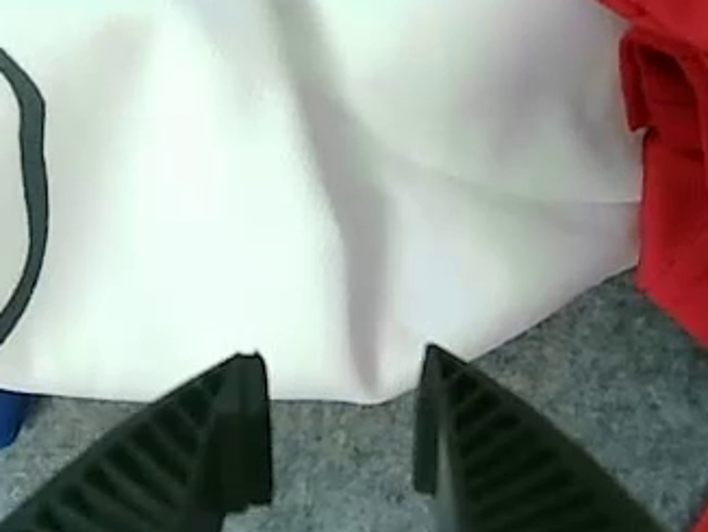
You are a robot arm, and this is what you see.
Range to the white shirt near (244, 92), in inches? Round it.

7

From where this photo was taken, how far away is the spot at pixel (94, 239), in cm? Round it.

18

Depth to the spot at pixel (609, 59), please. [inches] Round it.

8

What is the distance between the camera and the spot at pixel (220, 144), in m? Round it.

0.17

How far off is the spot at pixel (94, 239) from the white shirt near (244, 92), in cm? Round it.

4

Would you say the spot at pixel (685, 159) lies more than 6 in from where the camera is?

yes

